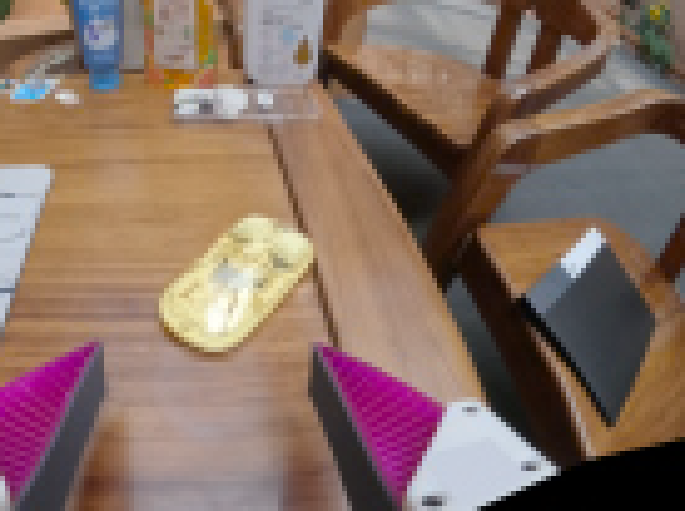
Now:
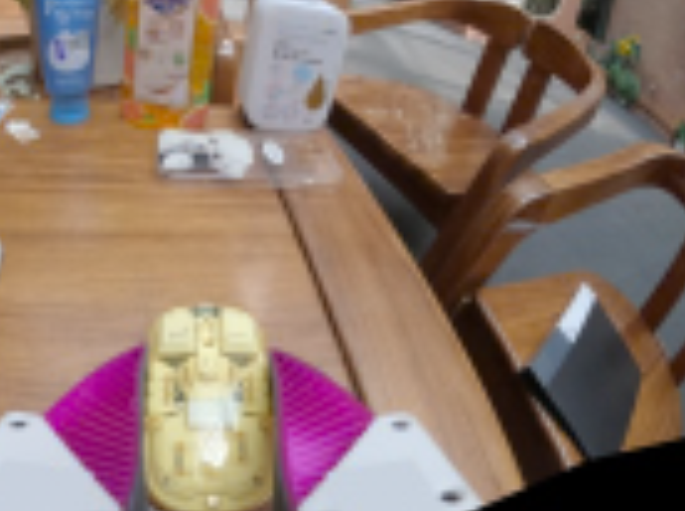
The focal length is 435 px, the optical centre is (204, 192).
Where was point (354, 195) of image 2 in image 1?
[332, 128]
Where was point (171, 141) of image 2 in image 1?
[184, 95]
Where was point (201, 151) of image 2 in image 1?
[206, 101]
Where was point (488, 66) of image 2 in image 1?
[504, 30]
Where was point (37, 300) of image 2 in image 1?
[77, 202]
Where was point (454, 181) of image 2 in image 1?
[462, 133]
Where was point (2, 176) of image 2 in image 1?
[53, 129]
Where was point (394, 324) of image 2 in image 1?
[349, 216]
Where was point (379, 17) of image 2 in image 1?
out of view
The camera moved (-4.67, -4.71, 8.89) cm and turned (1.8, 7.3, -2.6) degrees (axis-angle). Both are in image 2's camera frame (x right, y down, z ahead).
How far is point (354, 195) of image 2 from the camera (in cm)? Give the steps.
Match in image 1: (332, 128)
Lens distortion: too large to triangulate
Depth ≈ 34.0 cm
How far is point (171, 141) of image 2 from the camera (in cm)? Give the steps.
Match in image 1: (184, 95)
Lens distortion: small
Corrected for the turn = (184, 95) rotated by (-1.8, -7.3, 2.6) degrees = (132, 106)
Disparity in x = 132 − 171 = -39 px
Pixels from centre = 132 − 204 = -72 px
Depth = (focal length × move right − pixels from centre × move ahead) ÷ disparity = (435 × (-4.67) − (-72) × 8.89) ÷ (-39) = (-2031.45 − (-640.08)) ÷ (-39) = -1391.37 ÷ (-39) = 35.7 cm
